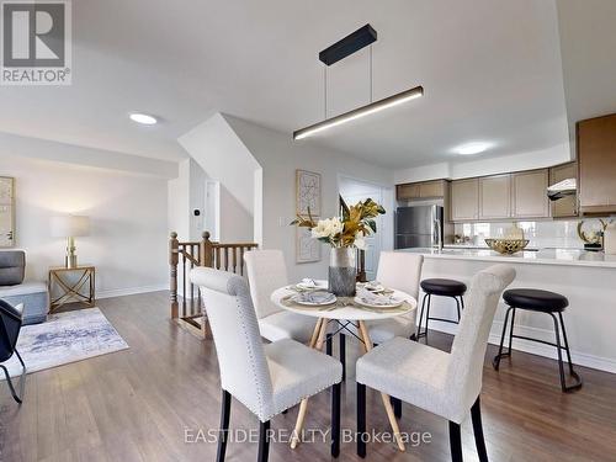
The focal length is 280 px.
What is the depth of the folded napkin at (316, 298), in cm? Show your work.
Opposite edges: (292, 299), (336, 297)
Actual size: about 26.4 cm
Apparent size = sqrt((336 - 292)^2 + (299 - 297)^2) = 44 px
Distance from the camera = focal length * actual size / apparent size = 280 * 26.4 / 44 = 168.0 cm
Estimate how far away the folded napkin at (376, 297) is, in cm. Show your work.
Opposite edges: (355, 297), (403, 300)
Actual size: about 28.9 cm
Apparent size = sqrt((403 - 355)^2 + (300 - 297)^2) = 48 px
Distance from the camera = focal length * actual size / apparent size = 280 * 28.9 / 48 = 168.6 cm
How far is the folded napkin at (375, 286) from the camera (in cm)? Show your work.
Opposite edges: (364, 285), (385, 287)
Actual size: about 15.6 cm
Apparent size = sqrt((385 - 364)^2 + (287 - 285)^2) = 21 px
Distance from the camera = focal length * actual size / apparent size = 280 * 15.6 / 21 = 208.0 cm
